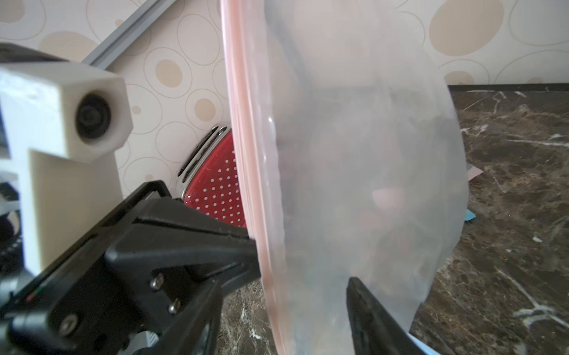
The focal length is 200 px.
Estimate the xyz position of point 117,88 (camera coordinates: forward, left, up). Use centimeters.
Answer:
(9.6, 8.0, 3.9)

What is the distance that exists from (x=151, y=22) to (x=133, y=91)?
14.1cm

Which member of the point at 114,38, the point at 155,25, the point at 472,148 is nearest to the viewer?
the point at 472,148

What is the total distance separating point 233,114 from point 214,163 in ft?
1.150

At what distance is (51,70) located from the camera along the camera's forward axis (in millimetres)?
76

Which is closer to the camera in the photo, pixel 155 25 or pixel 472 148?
pixel 472 148

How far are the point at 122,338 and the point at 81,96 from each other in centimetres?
11.4

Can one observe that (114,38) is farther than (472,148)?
Yes

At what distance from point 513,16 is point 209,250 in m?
0.536

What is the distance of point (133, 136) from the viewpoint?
47.3cm

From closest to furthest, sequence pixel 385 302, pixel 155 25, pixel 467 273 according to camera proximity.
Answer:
pixel 385 302
pixel 467 273
pixel 155 25

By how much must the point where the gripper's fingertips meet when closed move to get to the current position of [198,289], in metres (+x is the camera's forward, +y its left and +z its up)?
(0.036, 0.057, -0.019)

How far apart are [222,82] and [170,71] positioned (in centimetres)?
13.1

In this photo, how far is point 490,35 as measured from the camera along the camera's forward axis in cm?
35.0

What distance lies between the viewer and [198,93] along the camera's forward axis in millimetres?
535

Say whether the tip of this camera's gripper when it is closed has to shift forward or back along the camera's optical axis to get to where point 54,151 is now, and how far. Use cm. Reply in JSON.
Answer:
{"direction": "back", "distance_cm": 1.8}

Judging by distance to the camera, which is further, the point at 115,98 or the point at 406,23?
the point at 406,23

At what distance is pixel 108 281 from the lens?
0.312ft

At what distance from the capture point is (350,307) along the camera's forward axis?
0.093 metres

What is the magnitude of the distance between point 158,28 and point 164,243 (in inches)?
21.12

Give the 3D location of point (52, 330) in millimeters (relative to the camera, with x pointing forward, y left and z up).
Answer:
(74, 87, -54)

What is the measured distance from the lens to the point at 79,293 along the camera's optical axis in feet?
0.272

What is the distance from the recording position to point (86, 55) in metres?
0.392

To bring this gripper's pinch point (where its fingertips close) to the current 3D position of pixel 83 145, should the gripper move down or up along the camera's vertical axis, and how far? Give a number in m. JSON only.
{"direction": "up", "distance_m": 0.063}

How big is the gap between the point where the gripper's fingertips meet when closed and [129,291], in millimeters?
80

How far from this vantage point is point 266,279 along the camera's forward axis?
0.103 meters

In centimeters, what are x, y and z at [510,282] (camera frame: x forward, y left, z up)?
(23.9, -27.4, -11.9)
